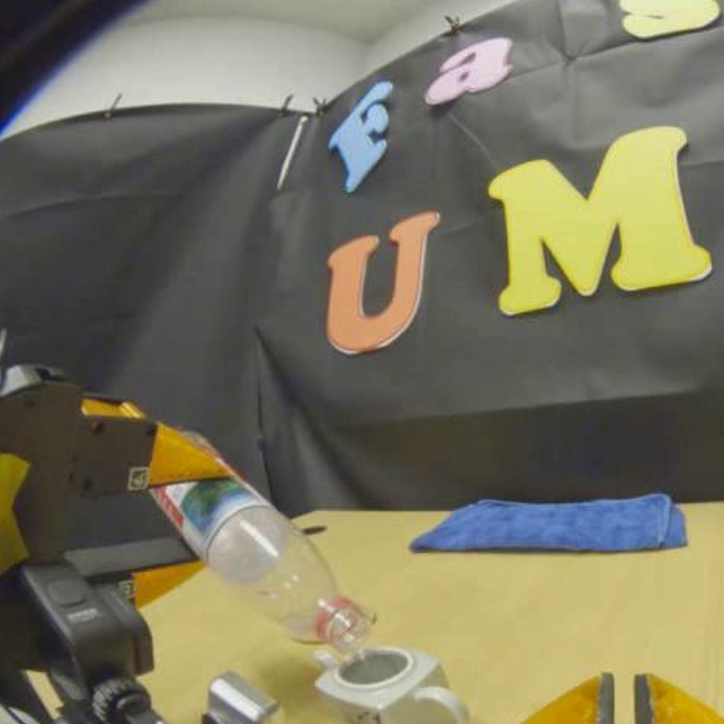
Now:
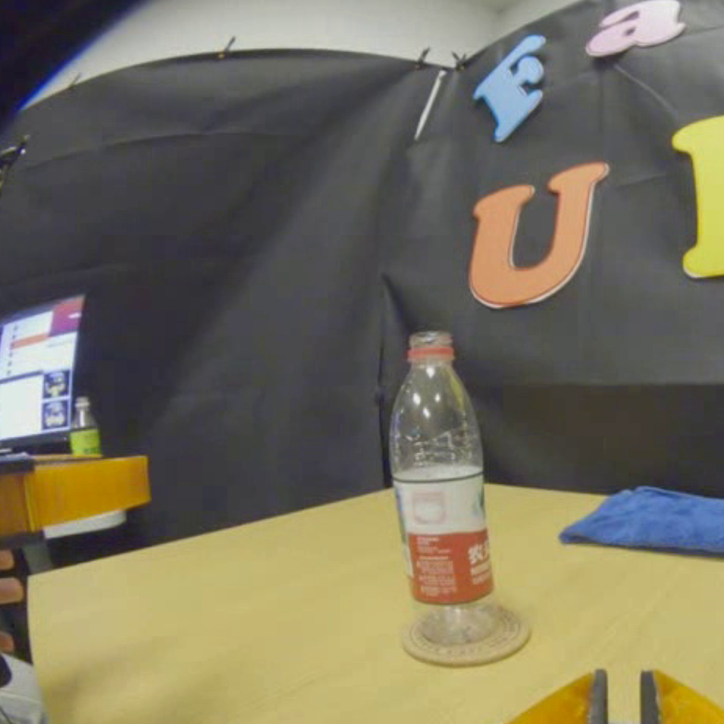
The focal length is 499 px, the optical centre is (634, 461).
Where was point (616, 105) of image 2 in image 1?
[447, 153]
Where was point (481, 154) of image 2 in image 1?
[335, 205]
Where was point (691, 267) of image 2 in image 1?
[505, 305]
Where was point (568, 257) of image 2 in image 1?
[407, 303]
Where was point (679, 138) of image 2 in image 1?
[494, 186]
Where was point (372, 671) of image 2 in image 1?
[272, 654]
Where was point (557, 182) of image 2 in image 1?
[396, 232]
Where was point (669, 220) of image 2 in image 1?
[488, 263]
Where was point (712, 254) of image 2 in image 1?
[521, 293]
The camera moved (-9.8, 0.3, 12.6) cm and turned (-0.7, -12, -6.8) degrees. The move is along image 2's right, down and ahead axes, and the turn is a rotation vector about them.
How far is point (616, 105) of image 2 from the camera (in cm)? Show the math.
Same point in image 1: (447, 153)
Lens distortion: too large to triangulate
Depth ≈ 71.7 cm
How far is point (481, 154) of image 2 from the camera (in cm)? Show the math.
Same point in image 1: (335, 205)
Lens distortion: too large to triangulate
Depth ≈ 90.8 cm
